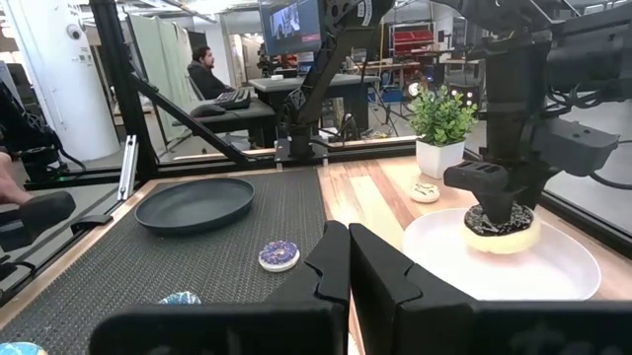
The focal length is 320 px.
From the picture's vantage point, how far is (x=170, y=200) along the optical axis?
0.579 meters

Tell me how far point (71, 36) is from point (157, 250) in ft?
12.126

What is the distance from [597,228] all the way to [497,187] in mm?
183

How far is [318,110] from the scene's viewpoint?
0.706 meters

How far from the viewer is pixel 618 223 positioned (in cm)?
39.6

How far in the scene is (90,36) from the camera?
10.795ft

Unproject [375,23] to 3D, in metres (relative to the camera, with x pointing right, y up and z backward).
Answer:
(0.094, 0.253, -0.515)

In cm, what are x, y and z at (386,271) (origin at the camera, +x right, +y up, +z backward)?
(1.5, -2.0, -7.2)

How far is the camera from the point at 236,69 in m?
3.700

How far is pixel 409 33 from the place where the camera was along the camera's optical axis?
3.766 meters

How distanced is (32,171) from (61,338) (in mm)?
572

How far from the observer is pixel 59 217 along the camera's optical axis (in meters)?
0.373

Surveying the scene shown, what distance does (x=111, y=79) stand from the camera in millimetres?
645

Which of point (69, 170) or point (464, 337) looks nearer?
point (464, 337)

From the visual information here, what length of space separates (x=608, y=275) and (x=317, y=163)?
530mm

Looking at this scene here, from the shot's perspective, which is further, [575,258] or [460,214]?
[460,214]

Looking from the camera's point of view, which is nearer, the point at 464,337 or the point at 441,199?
the point at 464,337

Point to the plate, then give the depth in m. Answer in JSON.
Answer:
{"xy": [553, 266], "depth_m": 0.341}
